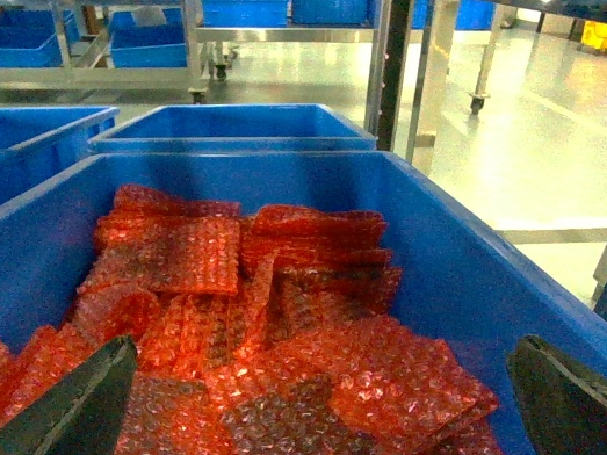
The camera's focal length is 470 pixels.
**Question:** How far should the hand move laterally to line up with the bright blue bin near (2, 277) (millimetres)? Roughly is fine.
**Answer:** Left 205 mm

**Question:** What is the projected distance from the fingertips to the bright blue bin near (2, 277) along the approach direction (millimetres)? Roughly is fine.
**Answer:** Roughly 190 mm

